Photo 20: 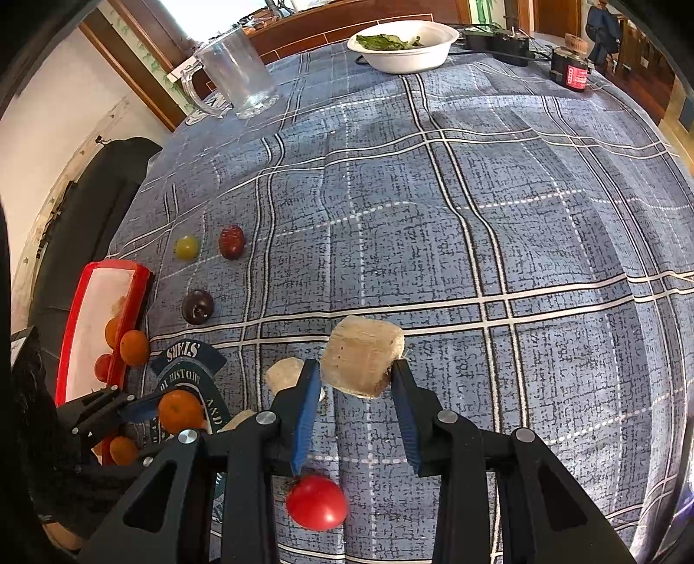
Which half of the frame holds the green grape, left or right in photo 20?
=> left
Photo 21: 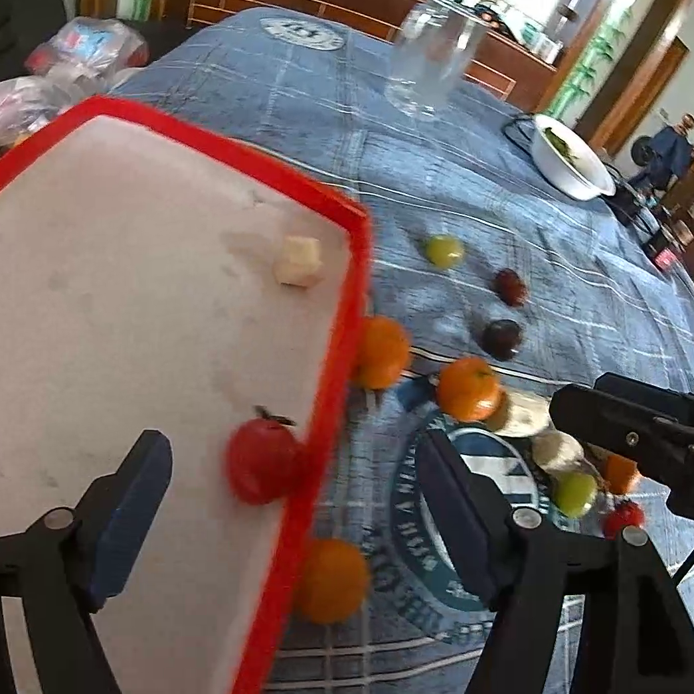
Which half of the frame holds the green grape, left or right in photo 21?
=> right
